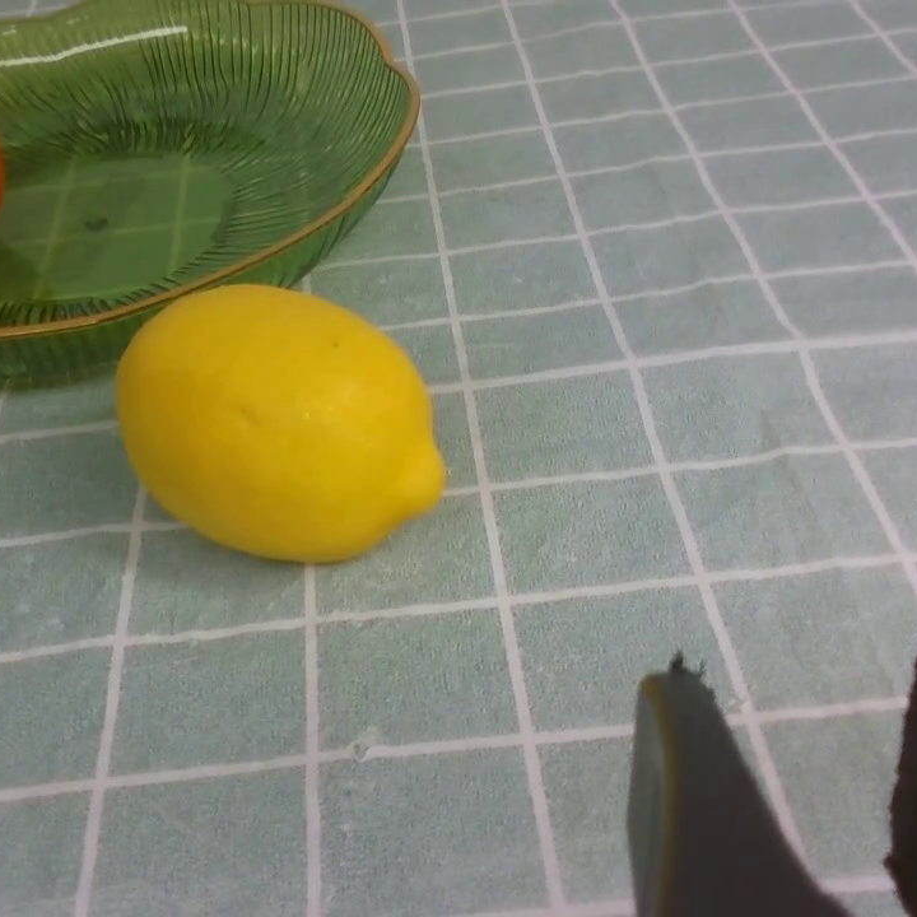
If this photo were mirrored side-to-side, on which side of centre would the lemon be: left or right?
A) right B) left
A

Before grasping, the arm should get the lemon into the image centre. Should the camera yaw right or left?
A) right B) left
B

